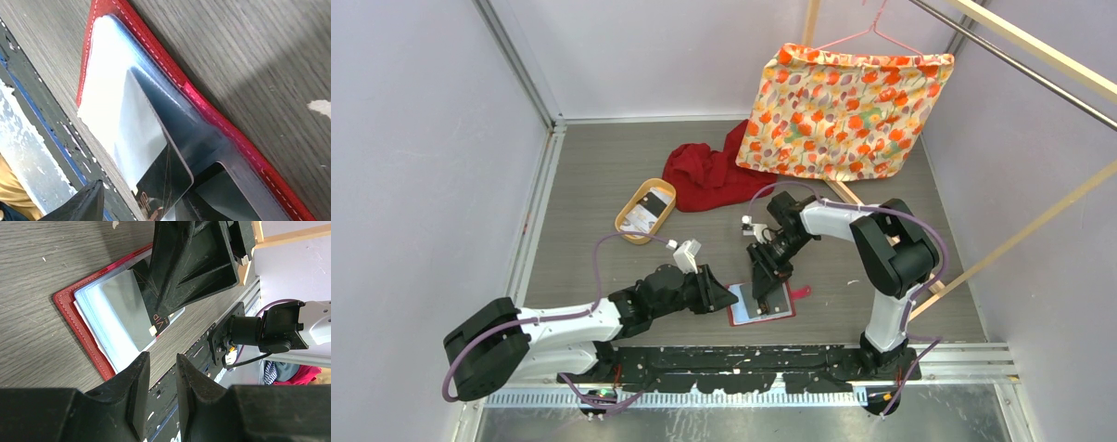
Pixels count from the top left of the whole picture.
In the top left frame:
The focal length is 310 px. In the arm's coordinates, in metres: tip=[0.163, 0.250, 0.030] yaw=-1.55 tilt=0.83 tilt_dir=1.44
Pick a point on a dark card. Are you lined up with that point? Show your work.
Dark card: pixel (164, 180)
Spot straight below the gripper: (149, 181)
Gap right in the picture ≈ 0.011 m
Gap up in the picture ≈ 0.011 m
Picture right, in the arm's axes = (cos(yaw), sin(yaw)) = (cos(-1.55), sin(-1.55)) = (0.021, -1.000)
Picture up, in the arm's axes = (-sin(yaw), cos(yaw)) = (1.000, 0.021)
Move = gap right × picture right + gap up × picture up = 0.011 × (0.021, -1.000) + 0.011 × (1.000, 0.021) = (0.011, -0.011) m
Goal = tip + move = (0.163, 0.250) + (0.011, -0.011) = (0.174, 0.239) m
Distance to move = √(0.011² + (-0.011)²) = 0.016 m
Lined up (within 0.02 m)? 0.016 < 0.02, so yes
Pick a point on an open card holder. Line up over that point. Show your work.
Open card holder: pixel (167, 73)
Spot straight below the gripper: (149, 181)
Gap right in the picture ≈ -0.001 m
Gap up in the picture ≈ 0.055 m
Picture right, in the arm's axes = (cos(yaw), sin(yaw)) = (cos(-1.55), sin(-1.55)) = (0.021, -1.000)
Picture up, in the arm's axes = (-sin(yaw), cos(yaw)) = (1.000, 0.021)
Move = gap right × picture right + gap up × picture up = -0.001 × (0.021, -1.000) + 0.055 × (1.000, 0.021) = (0.055, 0.002) m
Goal = tip + move = (0.163, 0.250) + (0.055, 0.002) = (0.218, 0.252) m
Distance to move = √(0.055² + 0.002²) = 0.055 m
Lined up to begin with (within 0.02 m)? 0.055 ≥ 0.02, so no
